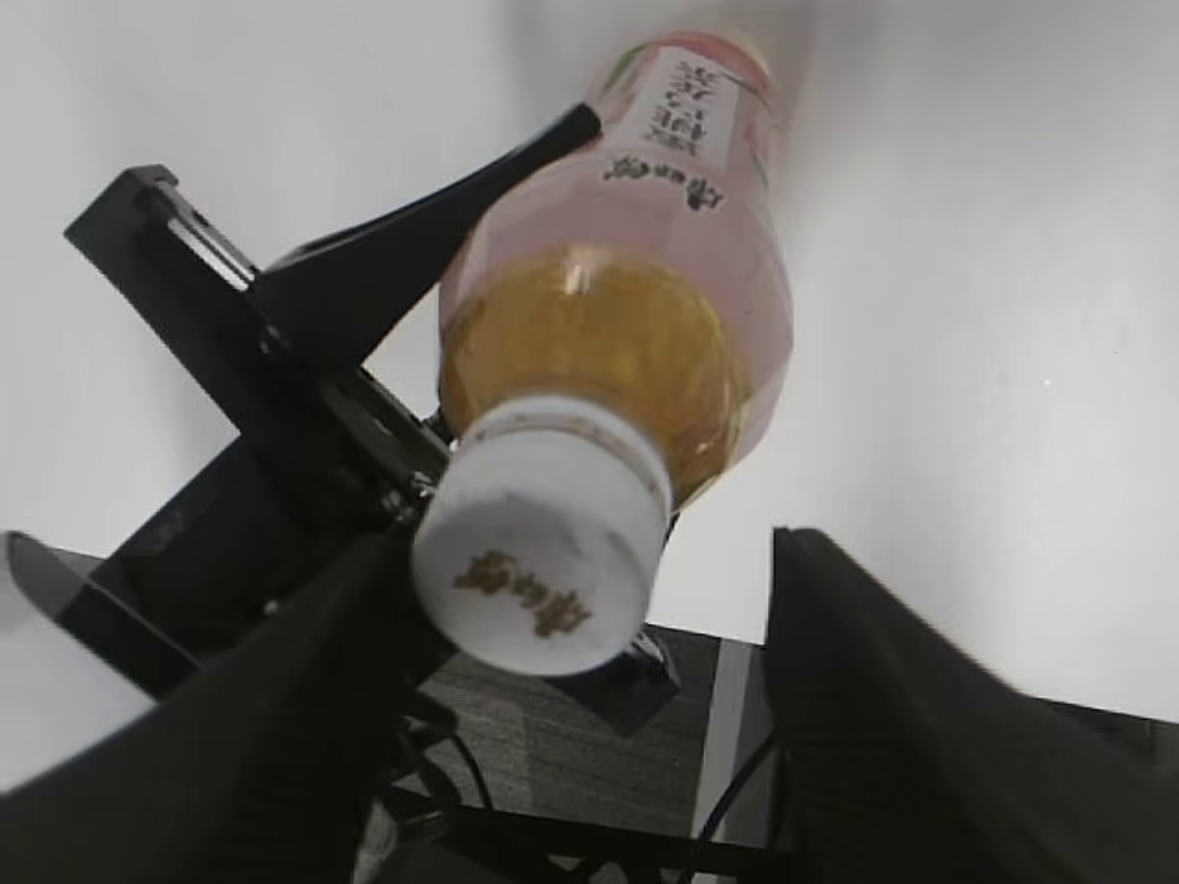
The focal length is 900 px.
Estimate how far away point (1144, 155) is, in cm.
25.0
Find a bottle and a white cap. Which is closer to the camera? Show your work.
Bottle: at (616, 299), depth ≈ 12.0 cm
White cap: at (538, 544), depth ≈ 9.8 cm
Depths: 9.8 < 12.0
Answer: white cap
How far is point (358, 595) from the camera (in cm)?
9.8
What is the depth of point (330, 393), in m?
0.175
